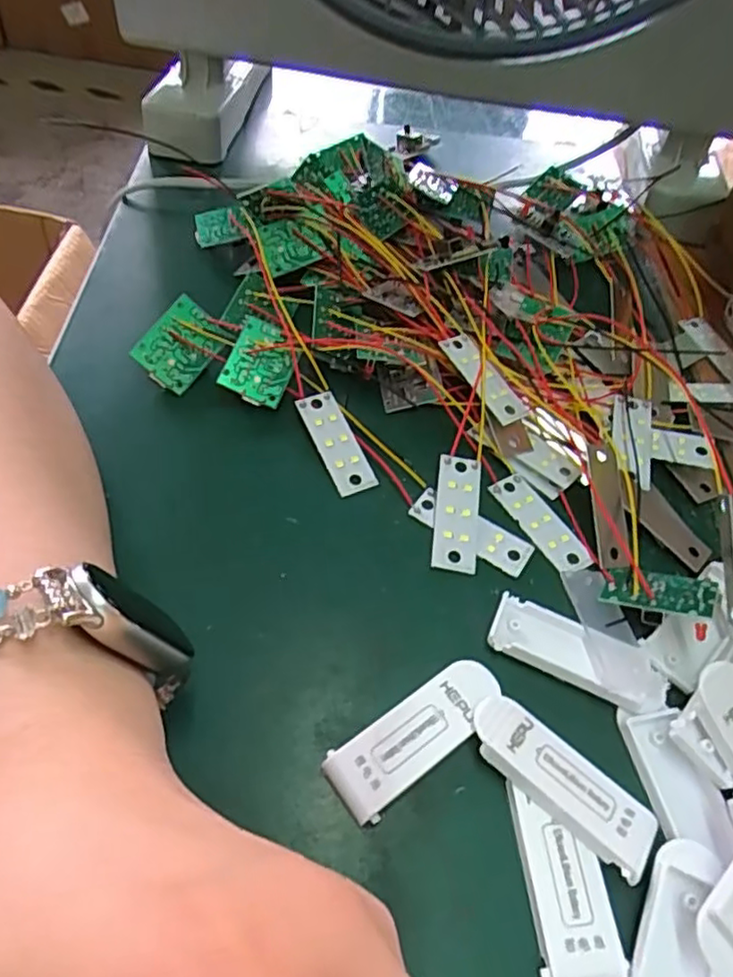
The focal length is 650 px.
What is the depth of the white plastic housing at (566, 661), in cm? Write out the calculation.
Edge pixels: (495, 616), (666, 695)
True size ≈ 6.1 cm
Size in the image = sqrt((666 - 495)^2 + (695 - 616)^2) = 188 px
Distance = focal length * true size / size in the image = 650 * 6.1 / 188 = 21.1 cm
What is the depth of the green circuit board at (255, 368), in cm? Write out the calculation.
Edge pixels: (279, 327), (243, 400)
True size ≈ 3.4 cm
Size in the image = sqrt((279 - 243)^2 + (400 - 327)^2) = 81 px
Distance = focal length * true size / size in the image = 650 * 3.4 / 81 = 27.3 cm
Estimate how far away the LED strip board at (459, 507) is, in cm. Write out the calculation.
Edge pixels: (460, 458), (453, 572)
True size ≈ 4.2 cm
Size in the image = sqrt((460 - 453)^2 + (572 - 458)^2) = 114 px
Distance = focal length * true size / size in the image = 650 * 4.2 / 114 = 23.9 cm
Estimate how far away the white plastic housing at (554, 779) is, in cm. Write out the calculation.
Edge pixels: (477, 707), (648, 856)
True size ≈ 6.5 cm
Size in the image = sqrt((648 - 477)^2 + (856 - 707)^2) = 227 px
Distance = focal length * true size / size in the image = 650 * 6.5 / 227 = 18.6 cm
